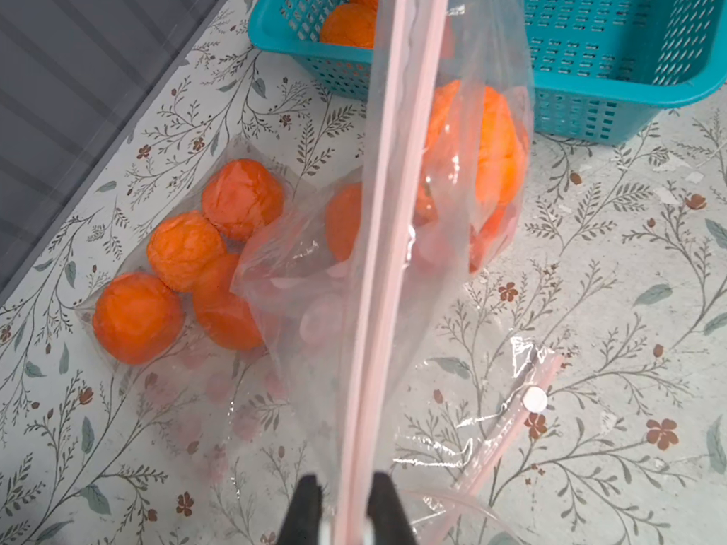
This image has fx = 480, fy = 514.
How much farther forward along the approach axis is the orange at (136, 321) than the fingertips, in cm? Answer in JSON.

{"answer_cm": 25.4}

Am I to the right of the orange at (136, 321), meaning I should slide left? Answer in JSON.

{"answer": true}

